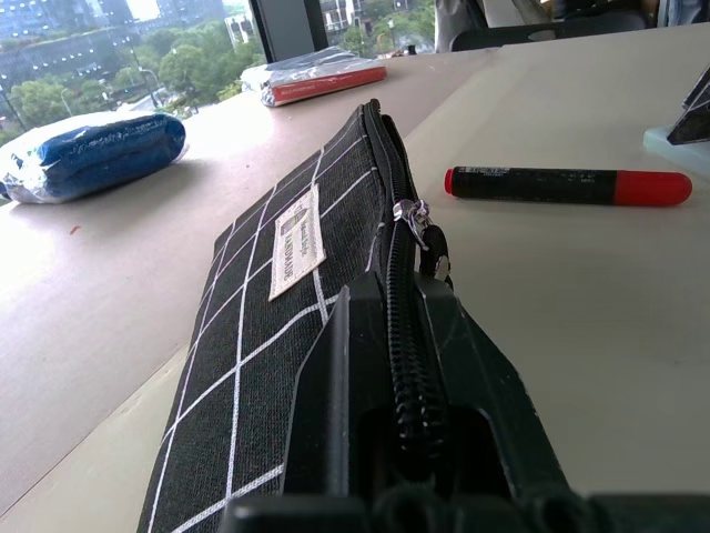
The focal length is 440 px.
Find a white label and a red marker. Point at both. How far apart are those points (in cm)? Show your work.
White label: at (300, 252), depth ≈ 16.7 cm
Red marker: at (560, 185), depth ≈ 24.0 cm
Offset in the image plane ≈ 14.0 cm
Depth offset = 24.0 - 16.7 = 7.3 cm
Distance = sqrt(offset in the image plane^2 + depth offset^2) = sqrt(14.0^2 + 7.3^2) = 15.8 cm
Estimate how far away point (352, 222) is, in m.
0.149
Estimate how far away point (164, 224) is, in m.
0.352
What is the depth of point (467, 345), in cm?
6.9
